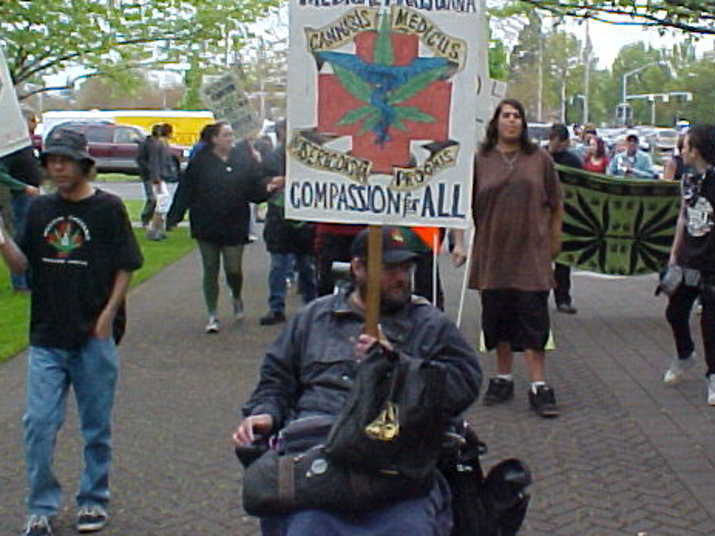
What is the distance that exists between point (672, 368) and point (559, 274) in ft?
12.3

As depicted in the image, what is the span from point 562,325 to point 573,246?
110 cm

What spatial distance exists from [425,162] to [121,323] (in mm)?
1933

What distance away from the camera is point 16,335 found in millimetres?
10964

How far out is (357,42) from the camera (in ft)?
15.1

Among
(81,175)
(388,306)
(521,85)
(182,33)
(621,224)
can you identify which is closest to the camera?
(388,306)

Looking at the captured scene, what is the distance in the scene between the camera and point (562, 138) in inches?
486

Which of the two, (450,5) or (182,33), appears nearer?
(450,5)

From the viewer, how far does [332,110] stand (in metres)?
4.60

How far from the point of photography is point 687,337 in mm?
8619

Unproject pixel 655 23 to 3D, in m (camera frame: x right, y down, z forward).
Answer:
(2.58, -2.11, 10.98)

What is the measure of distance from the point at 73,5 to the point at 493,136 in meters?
7.65

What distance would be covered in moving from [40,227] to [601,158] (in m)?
13.9

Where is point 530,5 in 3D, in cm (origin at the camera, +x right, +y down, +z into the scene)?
(150, -228, 1104)

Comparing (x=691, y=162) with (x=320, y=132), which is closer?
(x=320, y=132)

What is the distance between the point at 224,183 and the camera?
1093 centimetres

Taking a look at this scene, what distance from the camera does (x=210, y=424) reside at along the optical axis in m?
7.76

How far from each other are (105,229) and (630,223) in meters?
7.48

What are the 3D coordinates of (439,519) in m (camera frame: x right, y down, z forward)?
(0.26, 0.80, 4.05)

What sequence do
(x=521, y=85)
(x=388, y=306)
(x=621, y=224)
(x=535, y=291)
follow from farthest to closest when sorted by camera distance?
(x=521, y=85) → (x=621, y=224) → (x=535, y=291) → (x=388, y=306)

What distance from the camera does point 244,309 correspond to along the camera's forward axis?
12.6 meters

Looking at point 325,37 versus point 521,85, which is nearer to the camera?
point 325,37

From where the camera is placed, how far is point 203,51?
17.5 meters
